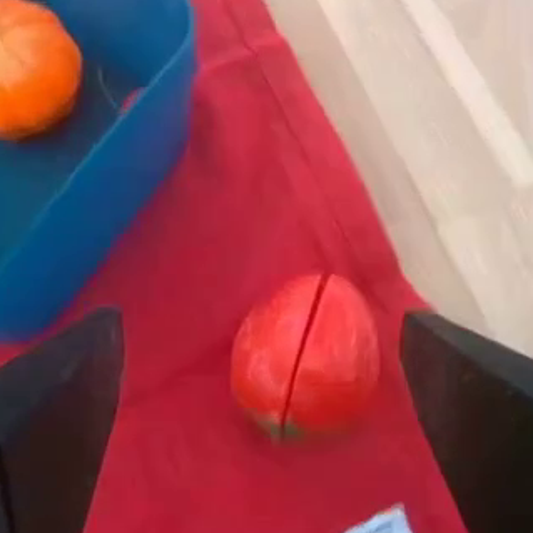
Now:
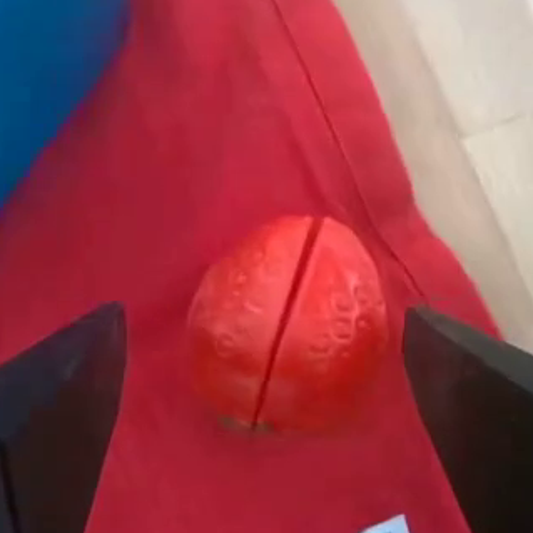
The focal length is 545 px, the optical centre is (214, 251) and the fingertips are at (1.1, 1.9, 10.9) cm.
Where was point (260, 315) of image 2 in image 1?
[283, 343]
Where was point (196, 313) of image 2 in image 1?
[236, 351]
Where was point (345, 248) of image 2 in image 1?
[346, 294]
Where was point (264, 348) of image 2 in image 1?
[287, 367]
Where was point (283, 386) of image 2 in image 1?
[302, 393]
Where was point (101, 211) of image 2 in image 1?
[164, 278]
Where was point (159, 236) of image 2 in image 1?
[206, 295]
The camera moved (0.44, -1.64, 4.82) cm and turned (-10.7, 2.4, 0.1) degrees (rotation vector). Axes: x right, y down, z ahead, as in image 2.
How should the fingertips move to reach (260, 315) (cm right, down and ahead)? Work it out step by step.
Match in image 1: (283, 343)
Lens distortion: small
Corrected for the turn = (283, 343) rotated by (10.7, -2.4, -0.1) degrees = (259, 240)
Shift in y = 240 - 315 = -75 px
Pixels from centre = 240 - 251 = -11 px
Depth = (focal length * move down - pixels from centre * move ahead) / shift = (545 * (-1.64) - (-11) * 4.82) / (-75) = (-893.8 - (-53.02)) / (-75) = -840.78 / (-75) = 11.2 cm
Right of the camera = (x - centre x) * depth / focal length = (260 - 214) * 11.2 / 545 = 0.9 cm
Down from the camera = (y - centre y) * depth / focal length = (315 - 251) * 11.2 / 545 = 1.3 cm
From the fingertips = (right, down, depth) - fingertips = (0.9, 1.3, 11.2) - (1.1, 1.9, 10.9) = (-0.2, -0.6, 0.3) cm
Between the fingers? yes
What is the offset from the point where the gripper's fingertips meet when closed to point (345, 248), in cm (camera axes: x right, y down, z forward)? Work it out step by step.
Match in image 1: (346, 294)
Lens distortion: small
Corrected for the turn = (346, 294) rotated by (10.7, -2.4, -0.1) degrees = (322, 192)
Shift in y = 192 - 248 = -56 px
Pixels from centre = 192 - 251 = -59 px
Depth = (focal length * move down - pixels from centre * move ahead) / shift = (545 * (-1.64) - (-59) * 4.82) / (-56) = (-893.8 - (-284.38)) / (-56) = -609.42 / (-56) = 10.9 cm
Right of the camera = (x - centre x) * depth / focal length = (345 - 214) * 10.9 / 545 = 2.6 cm
Down from the camera = (y - centre y) * depth / focal length = (248 - 251) * 10.9 / 545 = -0.1 cm
From the fingertips = (right, down, depth) - fingertips = (2.6, -0.1, 10.9) - (1.1, 1.9, 10.9) = (1.5, -2.0, 0.0) cm
Between the fingers? no
